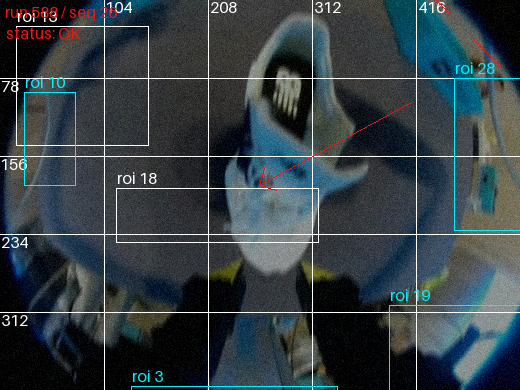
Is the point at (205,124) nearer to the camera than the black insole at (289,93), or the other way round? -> black insole at (289,93)
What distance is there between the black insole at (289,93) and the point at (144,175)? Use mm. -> 222
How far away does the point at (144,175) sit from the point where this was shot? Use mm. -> 197
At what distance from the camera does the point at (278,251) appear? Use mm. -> 187
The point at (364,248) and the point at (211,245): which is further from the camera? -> point at (364,248)
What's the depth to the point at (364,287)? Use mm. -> 319
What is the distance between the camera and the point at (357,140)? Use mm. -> 233
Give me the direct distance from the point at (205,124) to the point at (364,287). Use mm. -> 443
